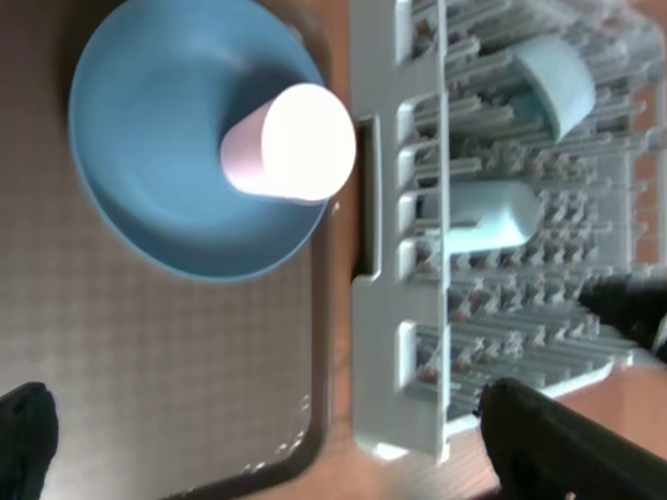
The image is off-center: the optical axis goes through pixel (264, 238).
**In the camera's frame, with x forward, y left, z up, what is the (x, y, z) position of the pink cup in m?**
(0.307, -0.015, 0.059)

